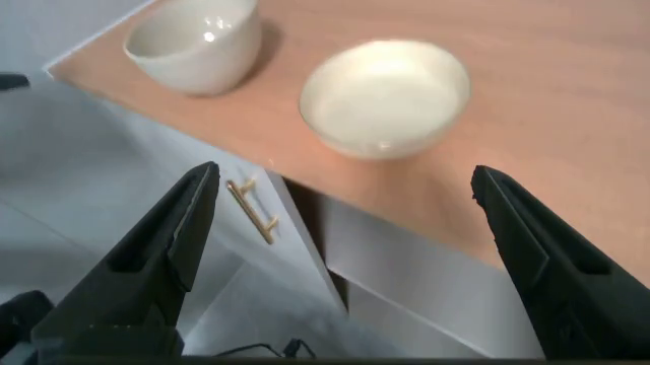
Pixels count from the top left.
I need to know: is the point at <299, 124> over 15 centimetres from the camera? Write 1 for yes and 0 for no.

1

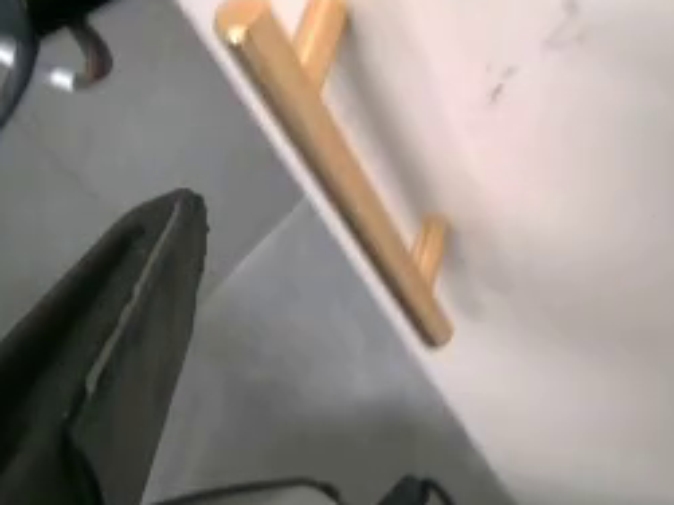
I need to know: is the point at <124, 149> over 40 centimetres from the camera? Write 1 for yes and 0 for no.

1

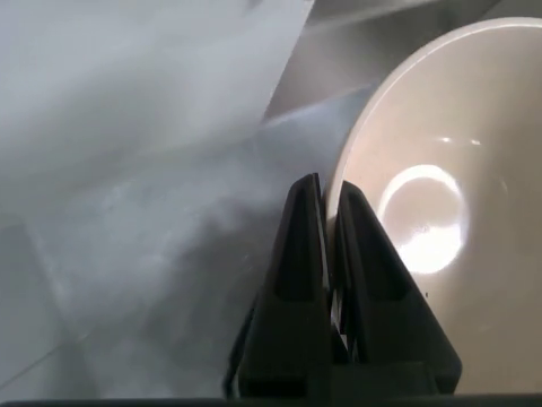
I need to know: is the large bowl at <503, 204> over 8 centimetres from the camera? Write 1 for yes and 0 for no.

1

